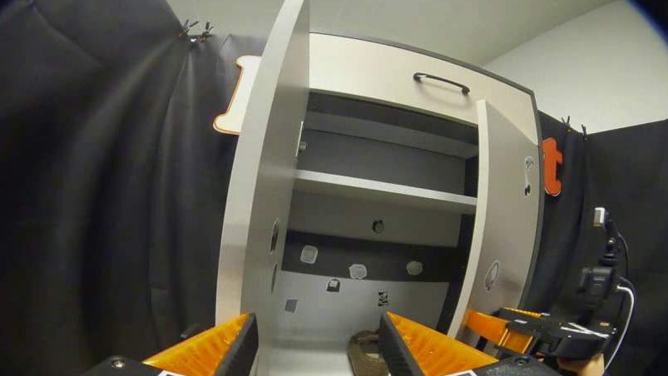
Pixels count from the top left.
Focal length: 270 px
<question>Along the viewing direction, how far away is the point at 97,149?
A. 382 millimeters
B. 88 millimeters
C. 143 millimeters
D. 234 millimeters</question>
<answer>A.</answer>
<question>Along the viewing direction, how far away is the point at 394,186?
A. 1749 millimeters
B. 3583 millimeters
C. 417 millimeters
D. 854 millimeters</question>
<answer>C.</answer>
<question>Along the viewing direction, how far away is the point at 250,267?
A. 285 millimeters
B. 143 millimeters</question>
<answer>B.</answer>
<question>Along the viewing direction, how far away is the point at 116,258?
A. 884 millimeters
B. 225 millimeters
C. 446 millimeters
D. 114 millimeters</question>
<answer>C.</answer>
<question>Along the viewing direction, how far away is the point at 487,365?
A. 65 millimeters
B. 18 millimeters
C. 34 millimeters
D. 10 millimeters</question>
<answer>A.</answer>
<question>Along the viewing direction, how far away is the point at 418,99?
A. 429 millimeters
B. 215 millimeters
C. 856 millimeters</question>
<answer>A.</answer>
